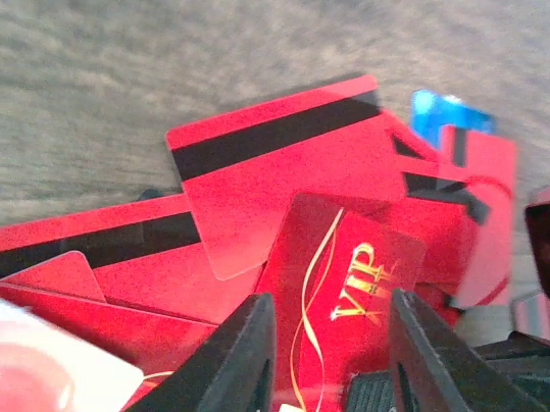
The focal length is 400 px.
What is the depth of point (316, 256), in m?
0.144
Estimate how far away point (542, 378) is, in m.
0.122
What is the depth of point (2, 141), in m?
0.112
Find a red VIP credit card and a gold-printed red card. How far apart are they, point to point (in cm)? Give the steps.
Red VIP credit card: at (141, 248), depth ≈ 12.6 cm
Gold-printed red card: at (337, 264), depth ≈ 14.6 cm
Difference in the image plane ≈ 6.3 cm
Depth difference = 14.6 - 12.6 = 2.0 cm
Total distance = √(difference in the image plane² + depth difference²) = √(6.3² + 2.0²) = 6.6 cm
